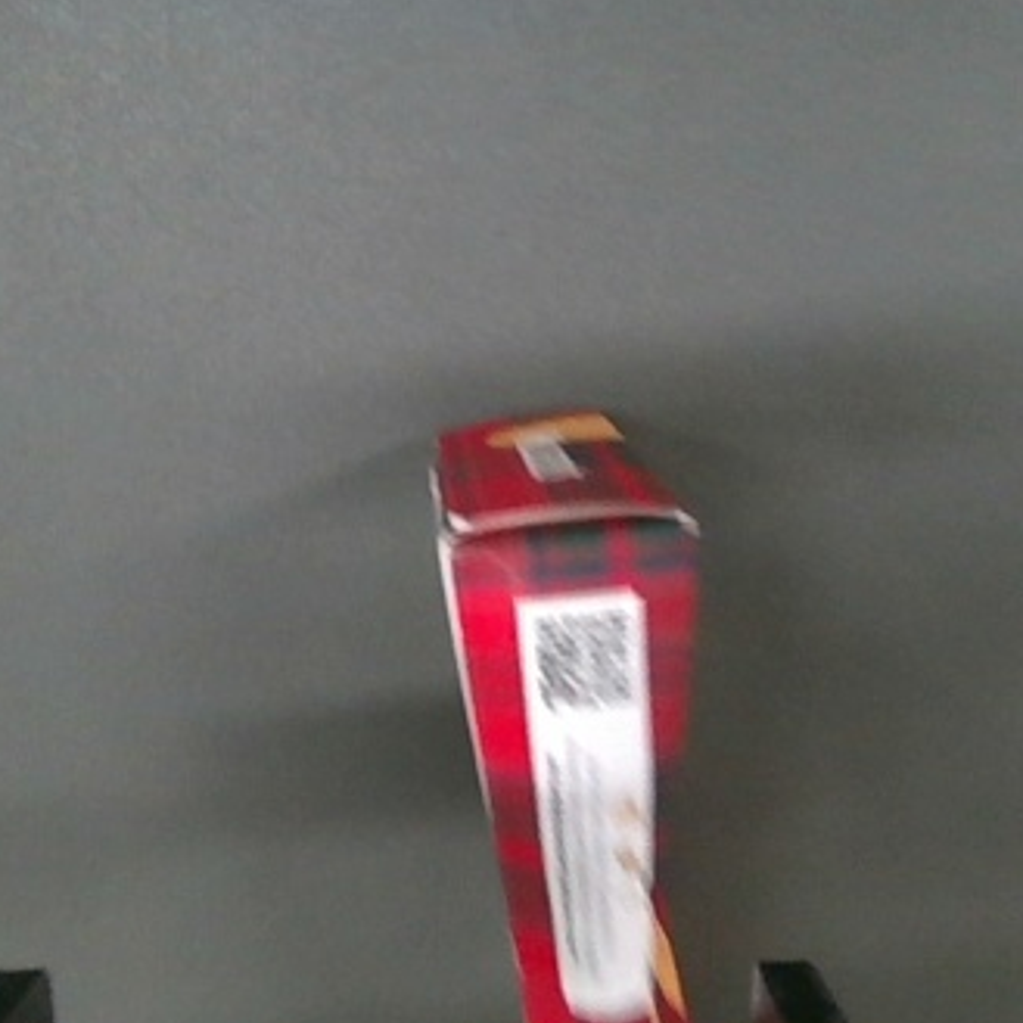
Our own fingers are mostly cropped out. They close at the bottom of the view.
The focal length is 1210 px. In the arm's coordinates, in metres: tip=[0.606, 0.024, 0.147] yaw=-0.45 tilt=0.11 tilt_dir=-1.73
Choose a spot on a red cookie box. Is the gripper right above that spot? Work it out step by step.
Red cookie box: at (576, 853)
Going straight down, the gripper lands at: (413, 643)
Error right in the picture ≈ 0.029 m
Error up in the picture ≈ -0.005 m
Picture right, in the arm's axes = (cos(yaw), sin(yaw)) = (cos(-0.45), sin(-0.45)) = (0.900, -0.435)
Picture up, in the arm's axes = (-sin(yaw), cos(yaw)) = (0.435, 0.900)
Move = error right × picture right + error up × picture up = 0.029 × (0.900, -0.435) + (-0.005) × (0.435, 0.900) = (0.024, -0.017) m
Goal = tip + move = (0.606, 0.024) + (0.024, -0.017) = (0.630, 0.007) m
Length of the move = √(0.024² + (-0.017)²) = 0.029 m
Lined up (within 0.02 m)? 0.029 ≥ 0.02, so no
